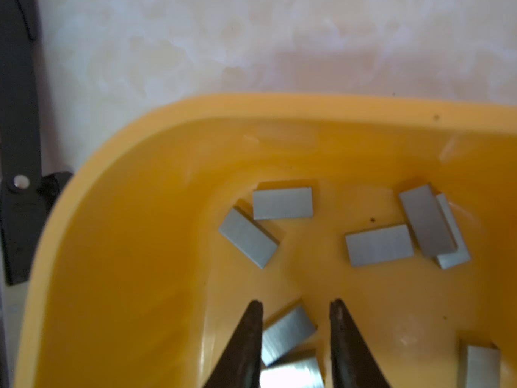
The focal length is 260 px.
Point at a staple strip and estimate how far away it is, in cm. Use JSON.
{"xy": [287, 329], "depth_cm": 11.0}
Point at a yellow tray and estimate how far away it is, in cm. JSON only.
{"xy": [287, 106], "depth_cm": 5.8}
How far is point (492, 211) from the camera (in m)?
0.104
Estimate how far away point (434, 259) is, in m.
0.109
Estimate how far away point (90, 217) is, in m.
0.066
